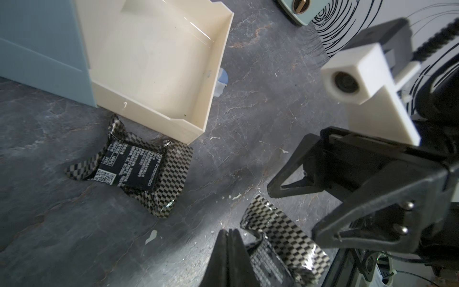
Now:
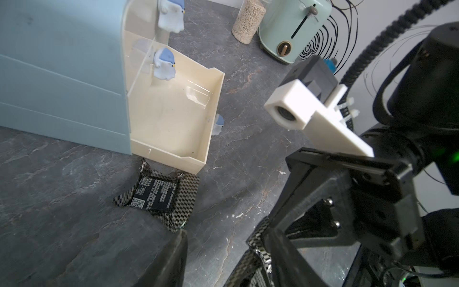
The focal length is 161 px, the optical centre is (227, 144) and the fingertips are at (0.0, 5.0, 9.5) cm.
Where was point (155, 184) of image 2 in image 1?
[132, 153]
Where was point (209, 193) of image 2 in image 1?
[203, 168]
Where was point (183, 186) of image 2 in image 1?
[170, 158]
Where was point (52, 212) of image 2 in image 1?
out of view
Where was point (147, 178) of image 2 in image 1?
[120, 143]
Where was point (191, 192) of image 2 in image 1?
[181, 167]
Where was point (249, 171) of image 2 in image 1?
[251, 146]
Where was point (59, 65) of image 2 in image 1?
out of view
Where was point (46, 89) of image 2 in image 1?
out of view
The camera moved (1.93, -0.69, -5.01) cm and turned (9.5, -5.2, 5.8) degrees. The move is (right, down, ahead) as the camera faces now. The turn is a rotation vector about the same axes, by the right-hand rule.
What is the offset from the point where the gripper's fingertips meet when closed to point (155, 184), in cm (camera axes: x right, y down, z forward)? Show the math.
In image 1: (132, 153)
Lens distortion: small
With the camera's turn undone = (132, 153) rotated by (-9.5, 5.2, -5.8) degrees = (151, 188)
Parallax in x = 151 − 155 = -4 px, too small to triangulate
Estimated depth ≈ 18.9 cm
Right of the camera ≈ -8.5 cm
Down from the camera ≈ 4.4 cm
Offset = (right, down, depth) − fingertips = (-8.5, 4.4, 18.9) − (0.0, 5.0, 9.5) = (-8.5, -0.6, 9.4) cm
Between the fingers? no
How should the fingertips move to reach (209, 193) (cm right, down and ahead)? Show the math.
In image 1: (203, 168)
Lens distortion: small, but non-square pixels can throw off triangulation
Estimated depth ≈ 23.0 cm
Right of the camera ≈ -2.7 cm
Down from the camera ≈ 6.5 cm
Offset = (right, down, depth) − fingertips = (-2.7, 6.5, 23.0) − (0.0, 5.0, 9.5) = (-2.7, 1.5, 13.5) cm
Between the fingers? no
